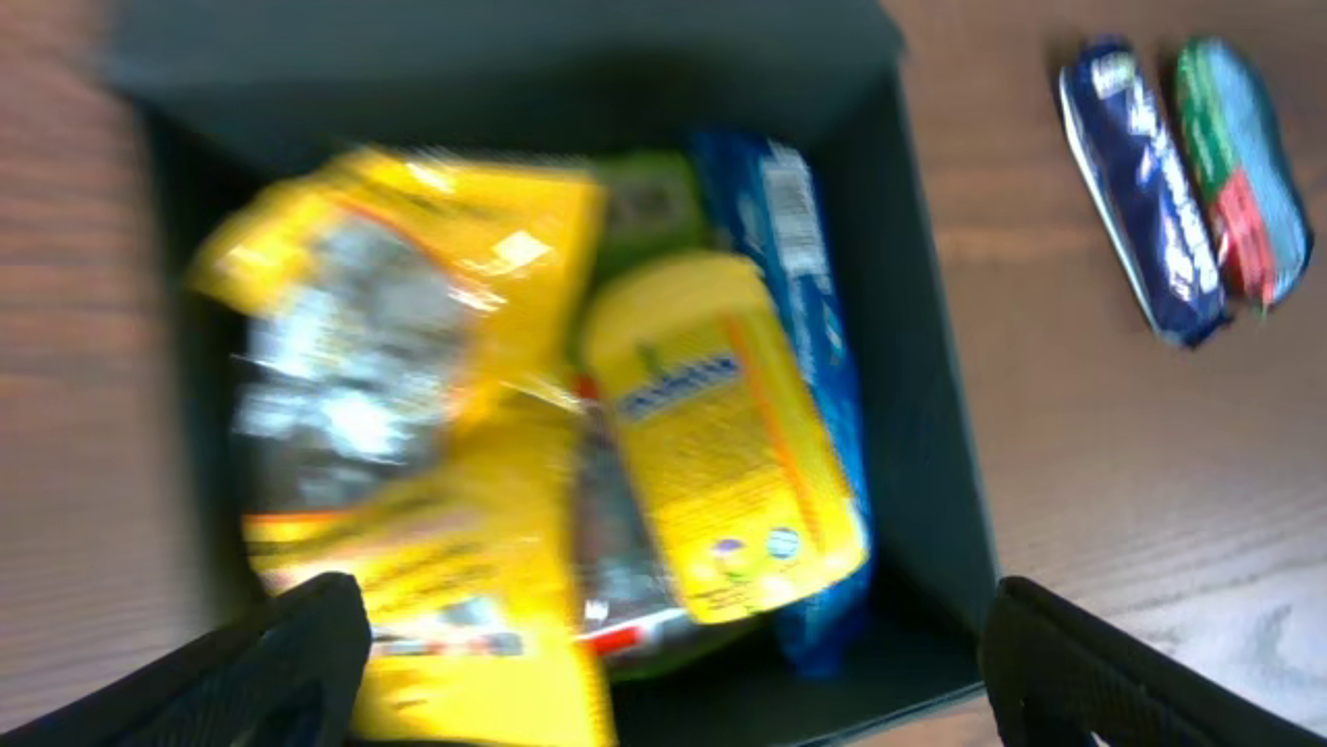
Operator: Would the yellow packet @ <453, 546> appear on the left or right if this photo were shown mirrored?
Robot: right
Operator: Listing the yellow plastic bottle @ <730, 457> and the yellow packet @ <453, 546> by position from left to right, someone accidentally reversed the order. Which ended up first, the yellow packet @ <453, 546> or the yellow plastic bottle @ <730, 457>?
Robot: the yellow plastic bottle
